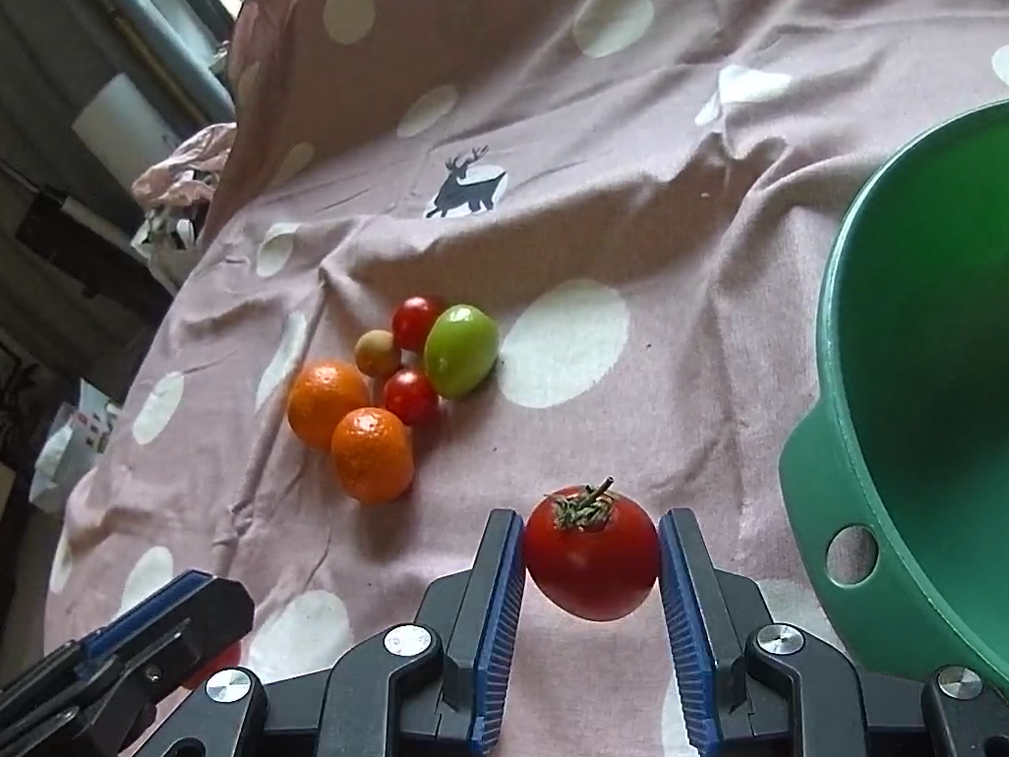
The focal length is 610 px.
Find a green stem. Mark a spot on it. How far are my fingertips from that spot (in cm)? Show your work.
Where the fingertips would meet: pixel (598, 538), depth ≈ 12.9 cm
Green stem: pixel (585, 506), depth ≈ 11.3 cm
Ahead = object depth − fingertip depth = 11.3 − 12.9 = -1.6 cm
Right of the fingertips ≈ -0.3 cm
Down from the fingertips ≈ -1.1 cm
Distance = √(ahead² + right² + down²) = √((-1.6)² + (-0.3)² + (-1.1)²) = 2.0 cm
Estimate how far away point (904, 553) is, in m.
0.100
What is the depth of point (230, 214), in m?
0.619
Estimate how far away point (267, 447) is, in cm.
29.5
